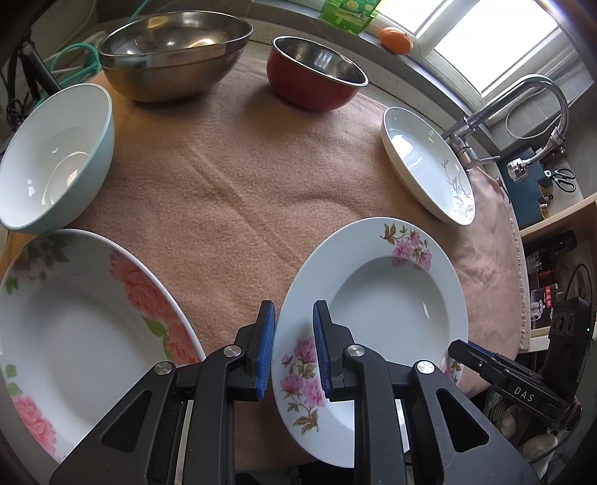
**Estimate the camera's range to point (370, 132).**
It's roughly 243 mm from the lens.

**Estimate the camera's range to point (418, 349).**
It's roughly 171 mm from the lens.

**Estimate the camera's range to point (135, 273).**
It's roughly 95 mm from the lens.

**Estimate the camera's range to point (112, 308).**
It's roughly 100 mm from the lens.

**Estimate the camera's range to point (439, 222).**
It's roughly 240 mm from the lens.

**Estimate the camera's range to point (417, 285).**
It's roughly 181 mm from the lens.

